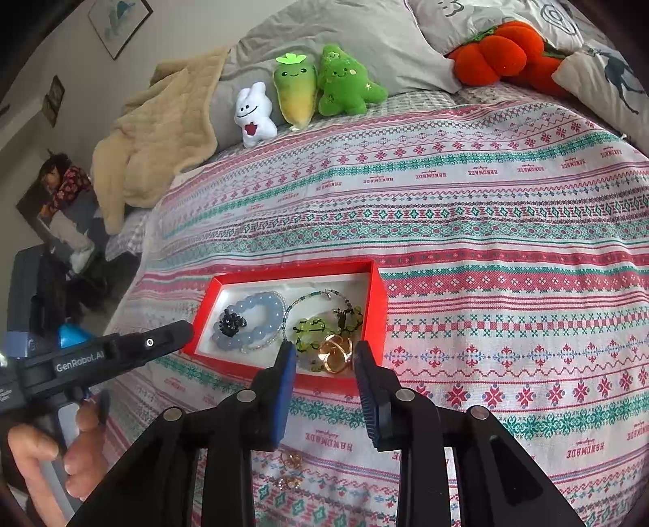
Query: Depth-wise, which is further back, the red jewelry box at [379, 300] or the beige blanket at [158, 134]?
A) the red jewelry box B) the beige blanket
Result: B) the beige blanket
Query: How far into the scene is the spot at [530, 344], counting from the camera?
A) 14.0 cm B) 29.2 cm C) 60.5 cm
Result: A) 14.0 cm
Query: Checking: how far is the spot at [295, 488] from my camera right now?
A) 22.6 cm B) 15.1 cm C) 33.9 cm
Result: B) 15.1 cm
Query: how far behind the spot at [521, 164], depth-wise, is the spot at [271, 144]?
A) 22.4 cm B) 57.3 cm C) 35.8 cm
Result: A) 22.4 cm
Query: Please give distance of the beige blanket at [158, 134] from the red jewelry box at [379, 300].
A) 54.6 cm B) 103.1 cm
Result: B) 103.1 cm
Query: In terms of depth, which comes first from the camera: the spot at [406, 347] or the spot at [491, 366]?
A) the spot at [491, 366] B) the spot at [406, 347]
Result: A) the spot at [491, 366]
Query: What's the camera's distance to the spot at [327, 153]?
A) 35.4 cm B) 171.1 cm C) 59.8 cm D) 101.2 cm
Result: A) 35.4 cm
